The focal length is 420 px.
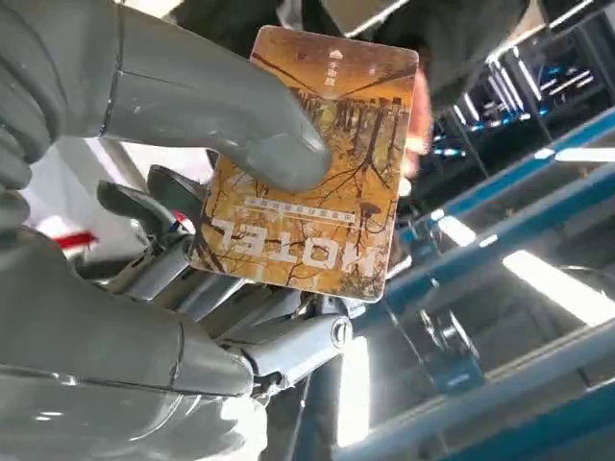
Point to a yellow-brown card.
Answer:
(352, 192)

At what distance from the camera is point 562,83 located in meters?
5.326

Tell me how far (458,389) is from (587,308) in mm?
974

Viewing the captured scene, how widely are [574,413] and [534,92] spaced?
15.378 ft

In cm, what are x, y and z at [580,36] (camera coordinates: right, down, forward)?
(349.3, -247.7, 520.5)

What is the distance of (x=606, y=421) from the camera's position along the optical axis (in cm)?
192.6

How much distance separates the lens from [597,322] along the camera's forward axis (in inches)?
90.35

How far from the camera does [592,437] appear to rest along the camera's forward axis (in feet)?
6.356

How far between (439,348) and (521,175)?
3.823 meters

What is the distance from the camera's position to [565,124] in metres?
5.395

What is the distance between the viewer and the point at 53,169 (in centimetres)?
134.1

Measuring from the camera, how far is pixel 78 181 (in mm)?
1337

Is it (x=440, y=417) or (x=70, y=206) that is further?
(x=440, y=417)

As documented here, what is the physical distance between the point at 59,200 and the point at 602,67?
6.321 metres

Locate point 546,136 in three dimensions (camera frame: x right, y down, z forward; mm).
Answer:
(3165, -1243, 5418)

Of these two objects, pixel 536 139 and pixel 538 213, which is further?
pixel 536 139

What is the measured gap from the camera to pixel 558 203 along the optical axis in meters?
3.739

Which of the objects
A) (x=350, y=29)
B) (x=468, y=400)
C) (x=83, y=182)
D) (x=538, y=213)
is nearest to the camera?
(x=350, y=29)
